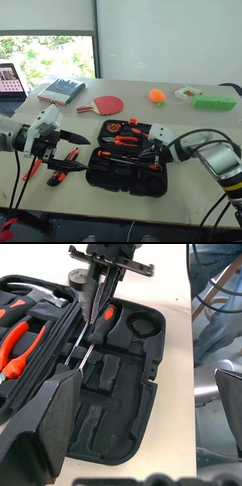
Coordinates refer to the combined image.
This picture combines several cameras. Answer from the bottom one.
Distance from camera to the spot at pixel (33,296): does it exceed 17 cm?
yes
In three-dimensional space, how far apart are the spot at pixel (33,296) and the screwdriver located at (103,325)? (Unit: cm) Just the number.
12.5
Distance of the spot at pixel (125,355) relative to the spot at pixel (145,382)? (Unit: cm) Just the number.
5.2
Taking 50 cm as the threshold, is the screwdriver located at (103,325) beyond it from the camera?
no
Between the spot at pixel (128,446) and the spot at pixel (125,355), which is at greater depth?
spot at pixel (125,355)
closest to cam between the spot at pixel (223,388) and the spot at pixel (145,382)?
spot at pixel (223,388)
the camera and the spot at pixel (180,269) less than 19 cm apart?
no
